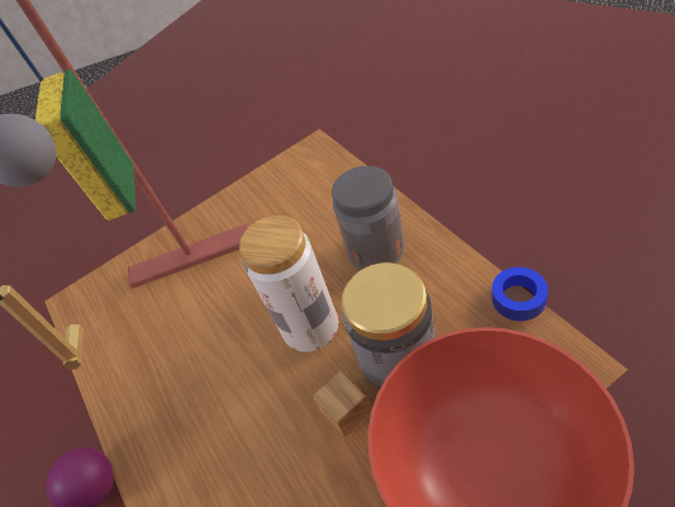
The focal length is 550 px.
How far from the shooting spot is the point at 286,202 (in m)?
0.713

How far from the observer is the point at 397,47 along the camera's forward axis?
2.889 feet

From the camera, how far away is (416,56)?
0.855 metres

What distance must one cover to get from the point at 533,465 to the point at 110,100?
0.874m

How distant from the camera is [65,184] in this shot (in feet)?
2.741

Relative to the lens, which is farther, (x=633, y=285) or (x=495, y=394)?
(x=633, y=285)

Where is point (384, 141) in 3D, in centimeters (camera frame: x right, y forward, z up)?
(6.3, 74.8, 15.2)

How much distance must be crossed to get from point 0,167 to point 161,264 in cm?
37.1

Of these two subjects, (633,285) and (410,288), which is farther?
(633,285)

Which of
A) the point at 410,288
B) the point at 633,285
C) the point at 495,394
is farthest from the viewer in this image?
the point at 633,285

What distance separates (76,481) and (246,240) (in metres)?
0.258

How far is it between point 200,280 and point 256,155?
8.66 inches

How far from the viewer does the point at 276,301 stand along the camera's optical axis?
491 mm

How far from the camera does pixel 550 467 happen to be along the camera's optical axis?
1.482 ft

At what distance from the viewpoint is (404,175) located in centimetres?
70.1

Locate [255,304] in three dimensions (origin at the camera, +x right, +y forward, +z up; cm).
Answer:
(-9.3, 62.0, -5.8)

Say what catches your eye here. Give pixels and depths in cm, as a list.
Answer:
- block [342,403]: 48.9 cm
- bowl [500,449]: 47.0 cm
- jar [385,317]: 44.6 cm

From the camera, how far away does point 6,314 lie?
0.689 meters
